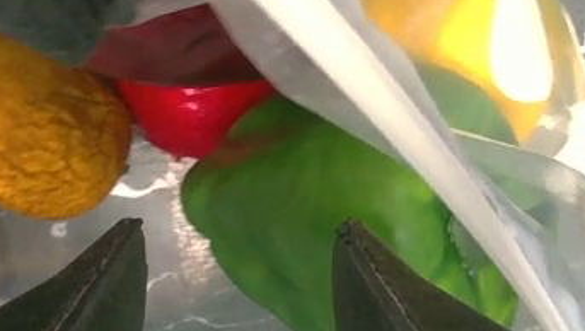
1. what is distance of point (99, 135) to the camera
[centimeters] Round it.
21
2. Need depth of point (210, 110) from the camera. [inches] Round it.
9
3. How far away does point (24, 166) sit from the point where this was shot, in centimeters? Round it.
20
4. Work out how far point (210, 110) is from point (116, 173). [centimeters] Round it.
4
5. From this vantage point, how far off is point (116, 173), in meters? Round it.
0.23
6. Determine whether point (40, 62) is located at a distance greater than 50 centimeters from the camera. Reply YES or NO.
NO
